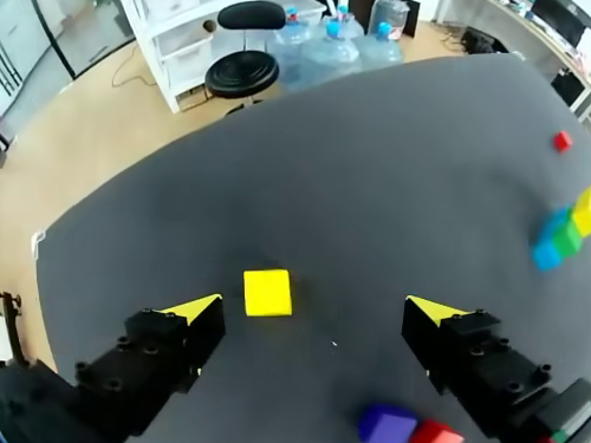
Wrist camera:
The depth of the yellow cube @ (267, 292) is 162 millimeters.
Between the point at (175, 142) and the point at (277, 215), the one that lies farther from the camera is the point at (175, 142).
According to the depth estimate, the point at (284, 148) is 239 millimeters from the camera.
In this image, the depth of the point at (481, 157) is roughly 234 millimeters.
